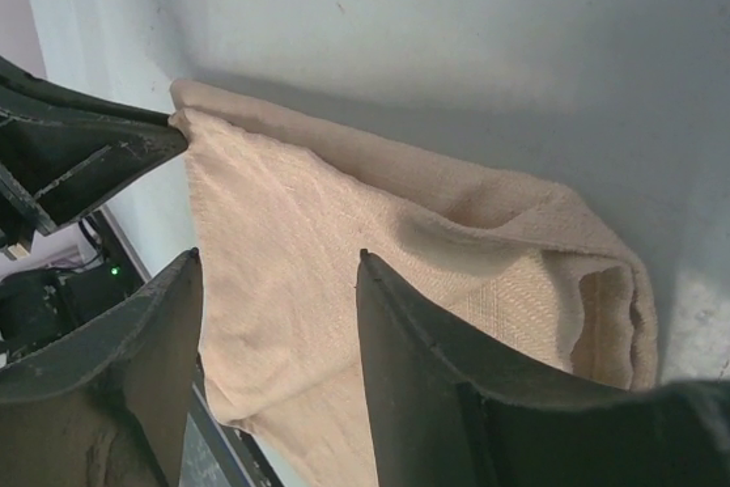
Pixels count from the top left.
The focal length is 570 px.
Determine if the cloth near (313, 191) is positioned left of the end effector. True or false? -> False
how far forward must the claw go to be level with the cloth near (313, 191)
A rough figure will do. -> Approximately 5 centimeters
